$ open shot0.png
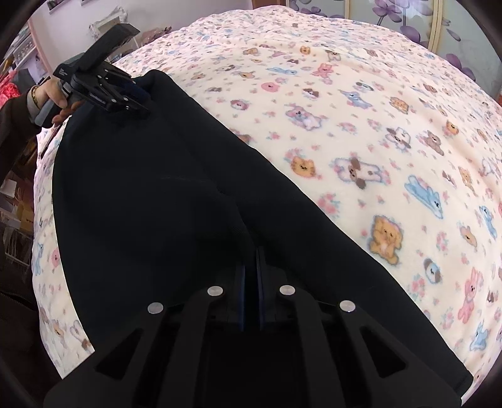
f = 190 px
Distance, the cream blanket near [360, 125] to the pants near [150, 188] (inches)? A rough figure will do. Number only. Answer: 9
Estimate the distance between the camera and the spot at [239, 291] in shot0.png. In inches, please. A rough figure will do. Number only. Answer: 3
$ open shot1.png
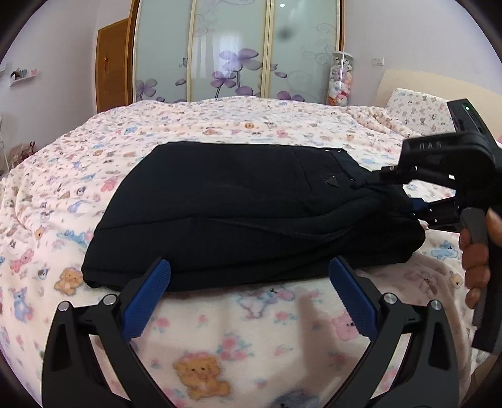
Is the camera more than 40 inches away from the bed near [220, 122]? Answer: nope
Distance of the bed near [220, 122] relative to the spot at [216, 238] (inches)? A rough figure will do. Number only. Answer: 19
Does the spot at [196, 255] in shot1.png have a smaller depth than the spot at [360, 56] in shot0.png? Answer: yep
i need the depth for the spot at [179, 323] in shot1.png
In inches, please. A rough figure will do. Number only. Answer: 4
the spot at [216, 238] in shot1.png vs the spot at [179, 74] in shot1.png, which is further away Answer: spot at [179, 74] in shot1.png
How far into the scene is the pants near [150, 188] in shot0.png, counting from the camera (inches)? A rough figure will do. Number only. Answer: 6
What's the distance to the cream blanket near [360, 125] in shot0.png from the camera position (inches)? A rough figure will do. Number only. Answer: 7
